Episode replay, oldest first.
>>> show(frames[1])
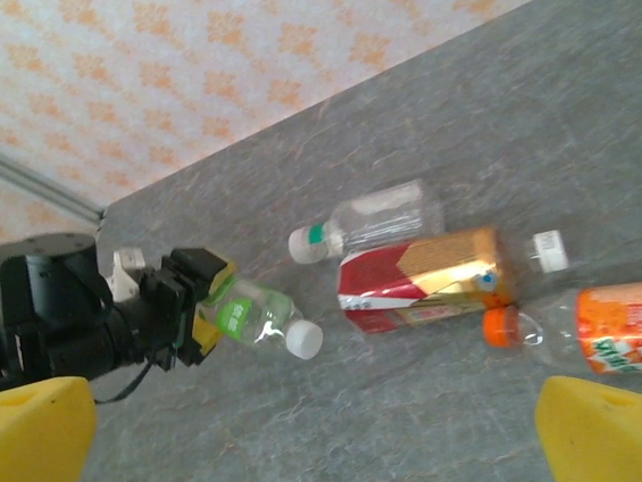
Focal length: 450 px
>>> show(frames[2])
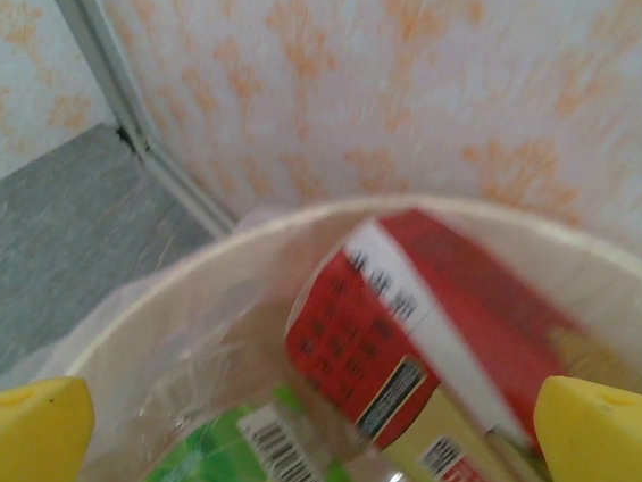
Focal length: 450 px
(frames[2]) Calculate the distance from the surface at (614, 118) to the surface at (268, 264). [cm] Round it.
13 centimeters

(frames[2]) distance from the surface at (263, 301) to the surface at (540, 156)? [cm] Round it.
13 centimeters

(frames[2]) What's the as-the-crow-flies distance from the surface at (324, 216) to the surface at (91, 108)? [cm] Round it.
53 centimeters

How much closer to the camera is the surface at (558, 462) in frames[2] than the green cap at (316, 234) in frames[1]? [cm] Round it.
38 centimeters

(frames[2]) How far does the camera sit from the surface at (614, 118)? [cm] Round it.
15 centimeters

